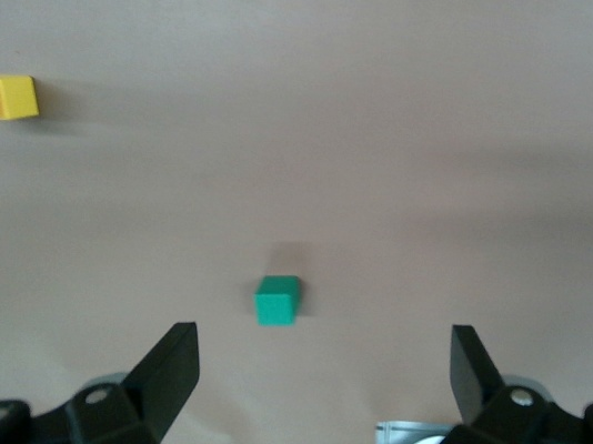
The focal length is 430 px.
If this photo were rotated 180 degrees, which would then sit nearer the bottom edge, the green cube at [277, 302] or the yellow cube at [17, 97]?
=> The yellow cube
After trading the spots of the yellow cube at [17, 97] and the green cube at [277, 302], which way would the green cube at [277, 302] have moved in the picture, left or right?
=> Left
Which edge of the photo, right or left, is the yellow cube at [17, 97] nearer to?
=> Left
